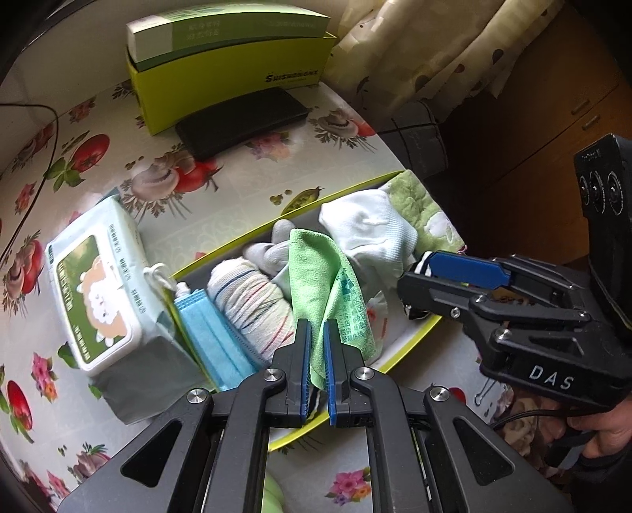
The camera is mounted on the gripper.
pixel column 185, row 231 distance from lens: 0.204 m
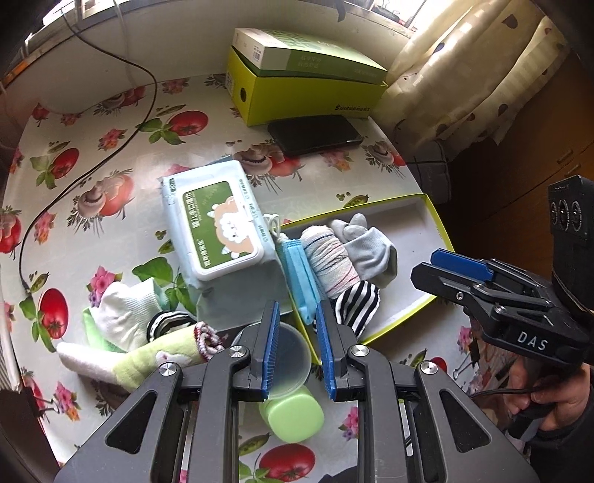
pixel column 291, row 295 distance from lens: 0.223 m
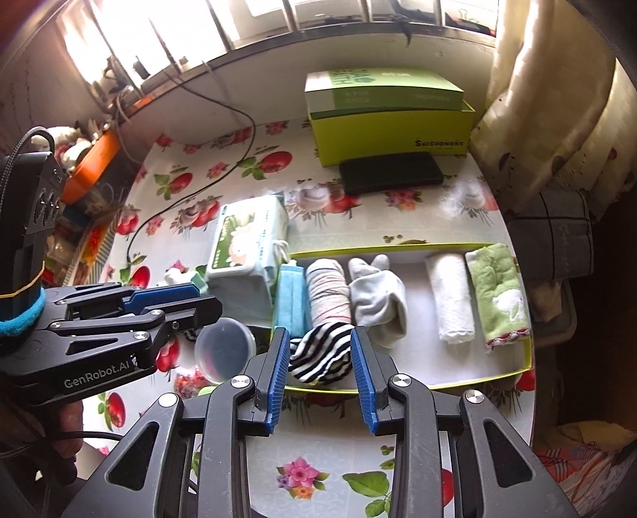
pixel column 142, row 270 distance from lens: 0.392 m
